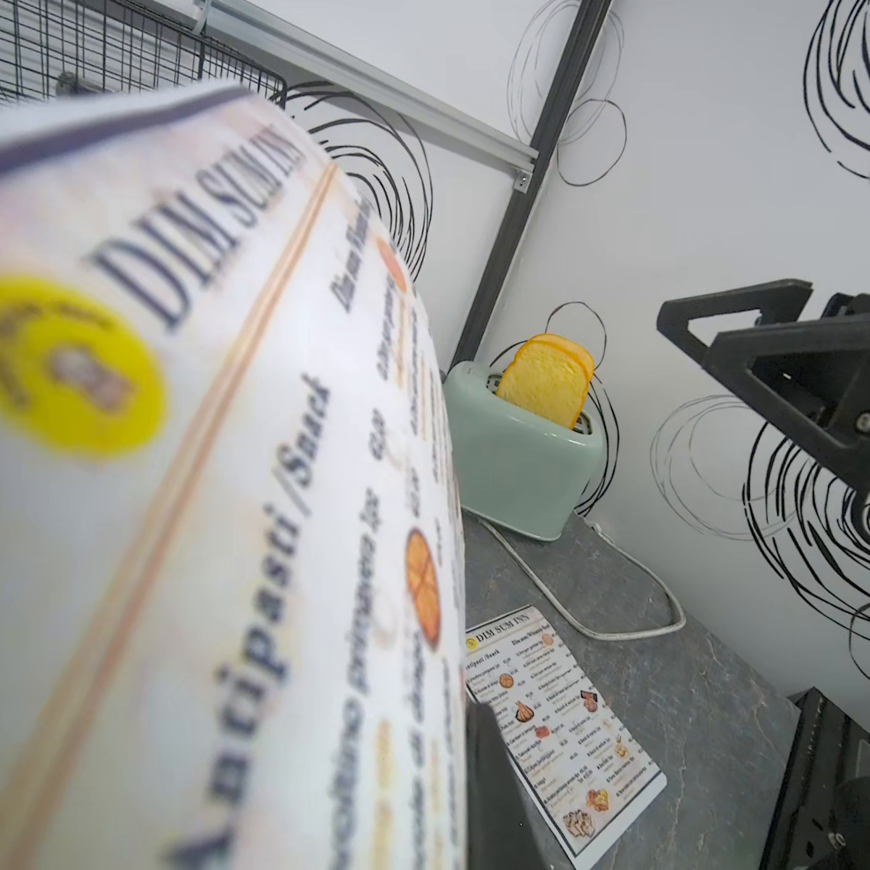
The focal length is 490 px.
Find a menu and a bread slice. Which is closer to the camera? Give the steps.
Menu: pixel (585, 768), depth: about 44.6 cm
Bread slice: pixel (547, 378), depth: about 61.5 cm
Depths: 44.6 < 61.5
Closer: menu
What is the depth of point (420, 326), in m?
0.113
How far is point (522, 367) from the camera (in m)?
0.617
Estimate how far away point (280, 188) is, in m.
0.084
